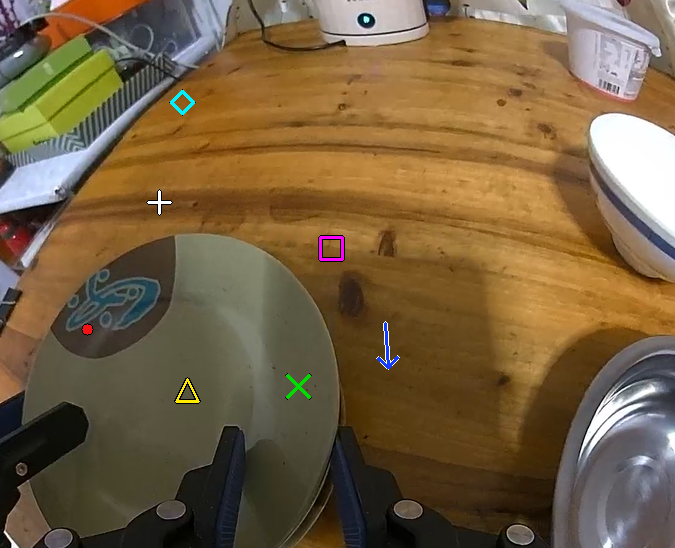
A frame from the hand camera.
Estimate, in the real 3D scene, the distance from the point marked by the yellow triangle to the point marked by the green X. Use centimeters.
4.9 centimetres
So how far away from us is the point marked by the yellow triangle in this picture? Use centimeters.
13.5 centimetres
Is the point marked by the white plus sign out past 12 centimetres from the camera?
yes
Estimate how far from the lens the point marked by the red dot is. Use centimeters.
15.0 centimetres
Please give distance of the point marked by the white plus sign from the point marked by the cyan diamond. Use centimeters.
20.4 centimetres
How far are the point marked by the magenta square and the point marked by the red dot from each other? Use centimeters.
13.7 centimetres
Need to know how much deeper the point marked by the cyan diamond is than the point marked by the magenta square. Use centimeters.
18.9 centimetres
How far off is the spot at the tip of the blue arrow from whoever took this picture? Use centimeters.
16.7 centimetres
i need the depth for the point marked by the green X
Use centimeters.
12.3 centimetres
